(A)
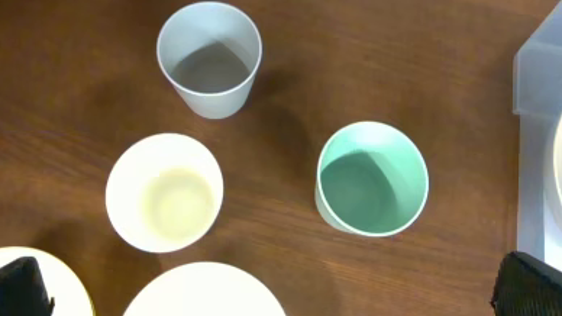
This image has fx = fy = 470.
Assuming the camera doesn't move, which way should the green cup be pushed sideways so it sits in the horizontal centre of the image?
Left
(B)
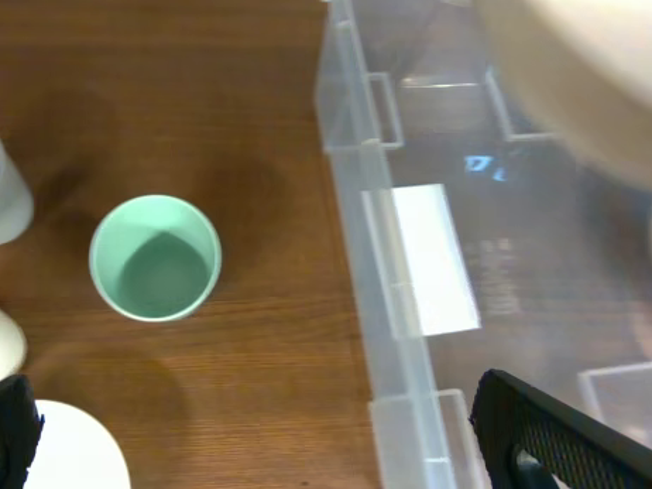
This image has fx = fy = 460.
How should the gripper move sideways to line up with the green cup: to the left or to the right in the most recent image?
Left
